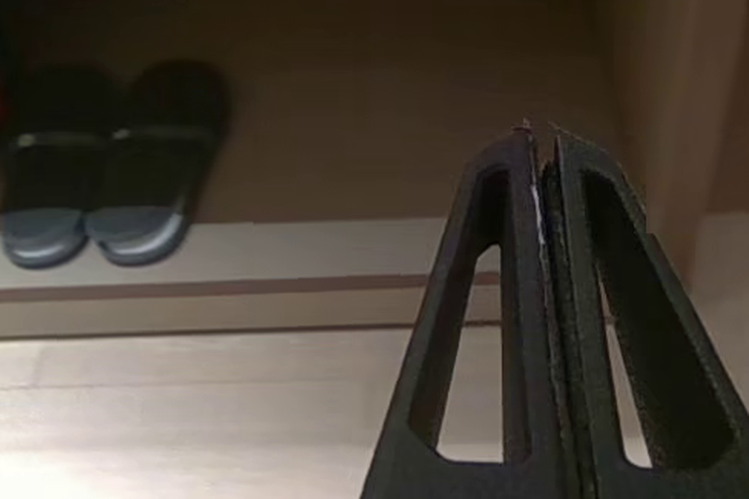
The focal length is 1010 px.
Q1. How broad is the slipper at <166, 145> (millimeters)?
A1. approx. 100 millimeters

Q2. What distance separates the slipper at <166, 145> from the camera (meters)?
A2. approx. 0.990 meters

